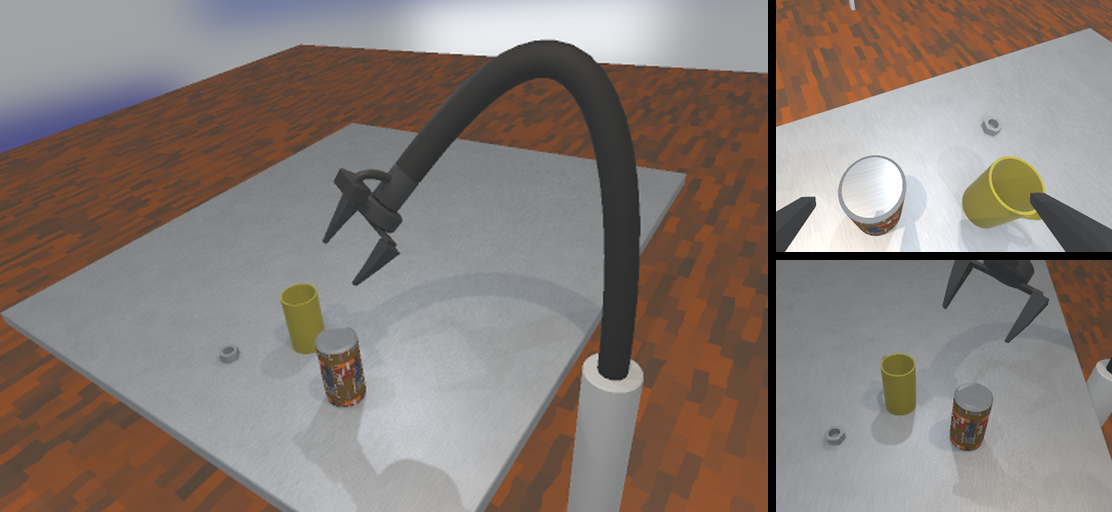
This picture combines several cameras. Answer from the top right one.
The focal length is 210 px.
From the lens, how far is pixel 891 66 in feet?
4.672

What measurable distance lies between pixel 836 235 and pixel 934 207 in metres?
0.140

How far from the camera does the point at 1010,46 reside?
5.987ft

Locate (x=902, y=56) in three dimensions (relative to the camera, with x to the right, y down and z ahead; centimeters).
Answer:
(-31.1, -52.0, 150.1)

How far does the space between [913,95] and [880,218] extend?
0.278m

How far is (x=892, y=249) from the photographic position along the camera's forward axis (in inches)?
11.29

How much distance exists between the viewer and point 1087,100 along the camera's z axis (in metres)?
0.530

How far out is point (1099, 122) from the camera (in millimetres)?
497

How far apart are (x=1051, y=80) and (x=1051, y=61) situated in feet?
0.266

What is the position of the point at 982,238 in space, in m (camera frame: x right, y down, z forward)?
(0.053, 0.159, 0.320)

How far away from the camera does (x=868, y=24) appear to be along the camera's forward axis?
5.318 ft

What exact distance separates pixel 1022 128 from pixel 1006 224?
0.189 meters

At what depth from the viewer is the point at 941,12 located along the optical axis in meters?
1.917

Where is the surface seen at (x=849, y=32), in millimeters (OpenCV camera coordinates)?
(-741, -730, 1524)

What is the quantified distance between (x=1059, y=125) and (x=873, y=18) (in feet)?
5.688

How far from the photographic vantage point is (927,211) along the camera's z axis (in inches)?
12.68

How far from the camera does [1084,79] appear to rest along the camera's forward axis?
570mm
